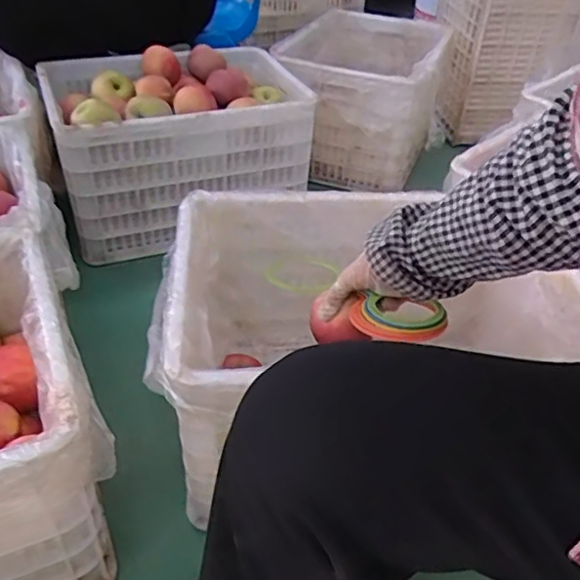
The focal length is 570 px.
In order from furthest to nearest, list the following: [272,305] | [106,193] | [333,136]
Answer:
[333,136] → [106,193] → [272,305]

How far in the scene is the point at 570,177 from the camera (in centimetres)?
40.2

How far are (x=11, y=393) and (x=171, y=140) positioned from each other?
0.536 metres

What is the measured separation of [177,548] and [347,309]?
0.360 meters

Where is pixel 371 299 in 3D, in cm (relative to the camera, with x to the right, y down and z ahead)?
(9.0, 1.0, 63.6)

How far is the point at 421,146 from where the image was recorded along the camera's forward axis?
1539 millimetres

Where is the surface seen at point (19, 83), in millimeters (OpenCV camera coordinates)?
(-482, -367, 1021)

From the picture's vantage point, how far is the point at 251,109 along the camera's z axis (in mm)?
1047

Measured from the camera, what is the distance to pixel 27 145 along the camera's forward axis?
0.913 m

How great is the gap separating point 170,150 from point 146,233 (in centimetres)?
18.0

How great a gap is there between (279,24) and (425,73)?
762mm

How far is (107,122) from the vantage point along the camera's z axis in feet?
3.085

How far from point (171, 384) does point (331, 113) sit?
92.9cm

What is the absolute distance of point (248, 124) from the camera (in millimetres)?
1063

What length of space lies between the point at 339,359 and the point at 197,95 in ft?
2.878

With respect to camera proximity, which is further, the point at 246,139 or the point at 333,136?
the point at 333,136

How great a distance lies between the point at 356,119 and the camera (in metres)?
1.252

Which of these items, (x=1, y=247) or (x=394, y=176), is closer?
(x=1, y=247)

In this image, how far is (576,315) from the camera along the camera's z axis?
66.9 cm

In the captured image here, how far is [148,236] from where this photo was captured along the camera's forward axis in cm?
112.2

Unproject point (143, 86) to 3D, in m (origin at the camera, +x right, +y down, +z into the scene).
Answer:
(-0.278, -0.386, 1.087)

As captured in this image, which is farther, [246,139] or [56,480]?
[246,139]

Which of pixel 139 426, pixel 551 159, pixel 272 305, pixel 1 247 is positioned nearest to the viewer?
pixel 551 159
